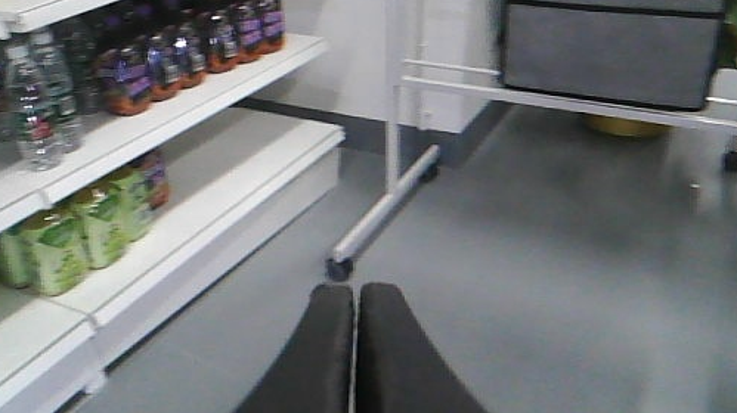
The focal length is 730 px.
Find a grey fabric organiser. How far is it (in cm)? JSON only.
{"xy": [604, 24], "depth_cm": 139.3}
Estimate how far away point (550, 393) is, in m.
1.344
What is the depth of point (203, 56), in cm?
162.5
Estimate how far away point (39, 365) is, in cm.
121.3
